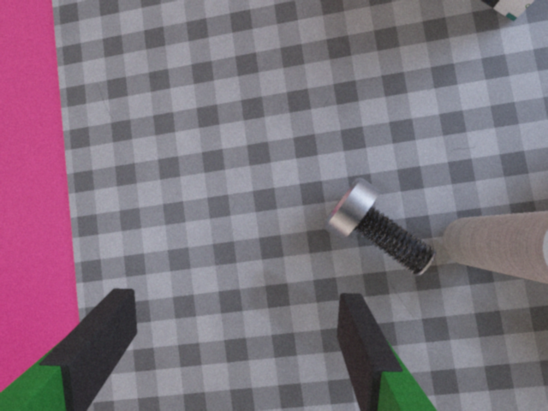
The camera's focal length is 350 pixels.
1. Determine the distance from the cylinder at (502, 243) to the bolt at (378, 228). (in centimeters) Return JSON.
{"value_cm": 5.1}
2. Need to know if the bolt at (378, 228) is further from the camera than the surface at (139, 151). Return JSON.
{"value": false}
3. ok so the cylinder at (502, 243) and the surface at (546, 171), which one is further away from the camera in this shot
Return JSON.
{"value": "surface at (546, 171)"}
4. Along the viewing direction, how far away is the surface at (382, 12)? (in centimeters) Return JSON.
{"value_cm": 18.8}
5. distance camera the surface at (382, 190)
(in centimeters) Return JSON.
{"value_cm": 18.2}
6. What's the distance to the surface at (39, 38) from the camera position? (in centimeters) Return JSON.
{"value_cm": 21.1}
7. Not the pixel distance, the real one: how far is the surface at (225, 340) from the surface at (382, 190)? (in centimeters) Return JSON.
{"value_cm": 11.5}
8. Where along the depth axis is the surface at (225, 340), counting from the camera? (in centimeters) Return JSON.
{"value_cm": 18.5}
